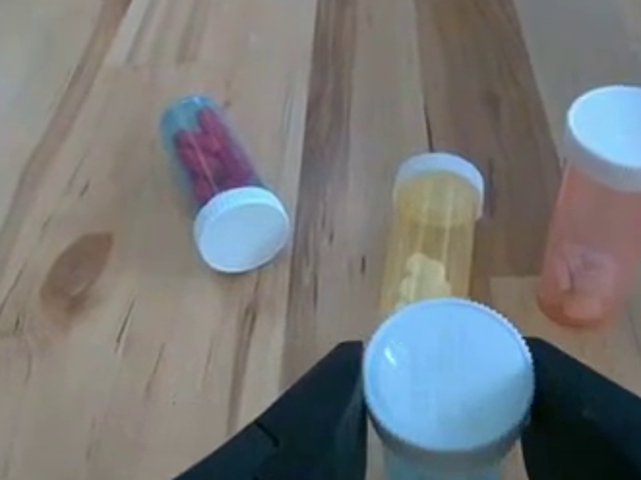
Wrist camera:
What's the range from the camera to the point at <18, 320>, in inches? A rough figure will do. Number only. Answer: 7
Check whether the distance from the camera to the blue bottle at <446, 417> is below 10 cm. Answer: yes
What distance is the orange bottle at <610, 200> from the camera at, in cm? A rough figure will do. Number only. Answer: 13
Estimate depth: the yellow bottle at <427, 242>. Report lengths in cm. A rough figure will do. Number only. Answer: 18
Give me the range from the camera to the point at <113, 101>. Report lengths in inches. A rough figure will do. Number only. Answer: 10
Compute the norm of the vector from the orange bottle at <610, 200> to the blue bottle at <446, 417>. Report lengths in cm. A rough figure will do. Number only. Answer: 7
